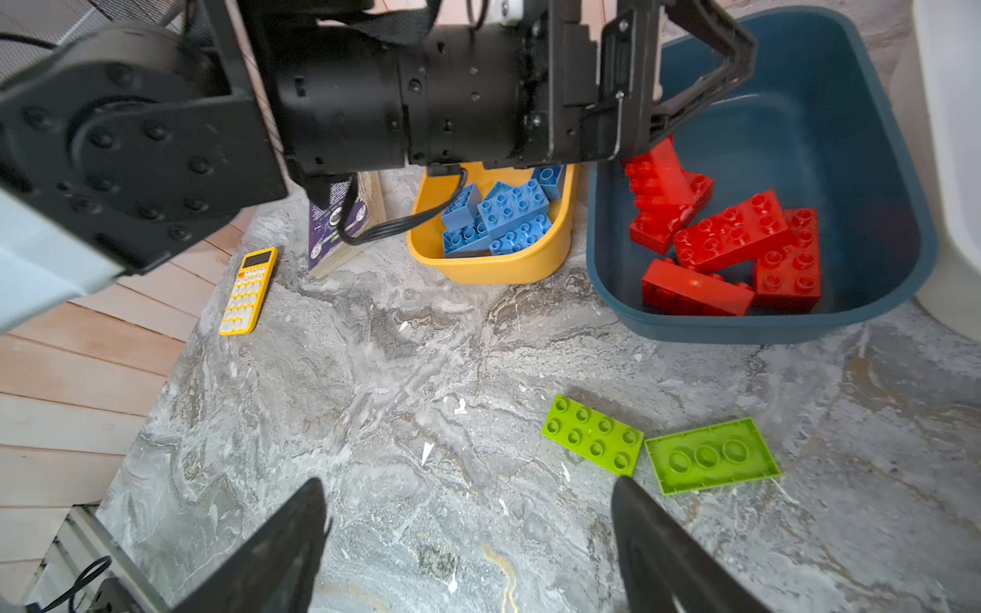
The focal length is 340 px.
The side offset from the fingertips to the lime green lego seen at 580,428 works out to 8.4 centimetres to the right.
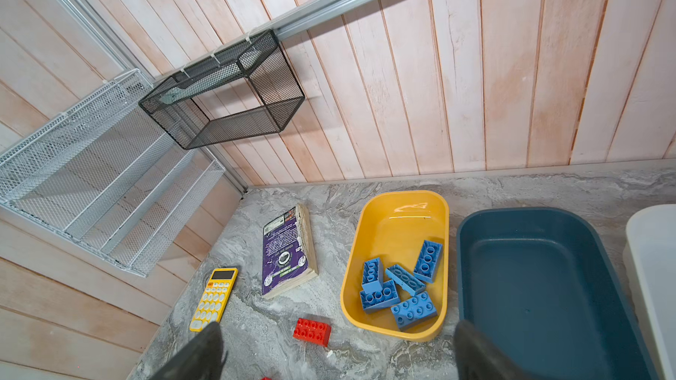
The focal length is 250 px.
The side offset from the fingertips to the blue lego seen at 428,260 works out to 16.4 centimetres to the right.
